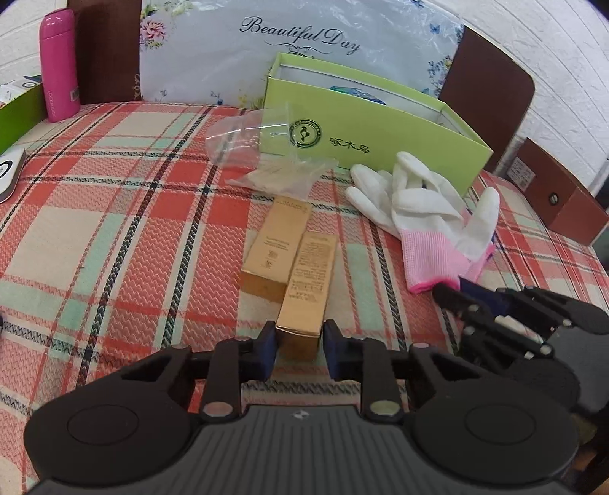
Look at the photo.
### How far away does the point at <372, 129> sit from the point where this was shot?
It's roughly 0.269 meters from the lens.

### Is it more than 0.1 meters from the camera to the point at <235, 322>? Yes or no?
Yes.

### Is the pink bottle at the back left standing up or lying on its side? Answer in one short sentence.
It is standing upright.

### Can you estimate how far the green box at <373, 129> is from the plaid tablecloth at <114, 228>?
0.263 meters or so.

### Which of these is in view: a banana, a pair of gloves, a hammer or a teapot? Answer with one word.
Gloves

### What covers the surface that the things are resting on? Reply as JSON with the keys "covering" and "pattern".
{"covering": "cloth", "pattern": "plaid"}

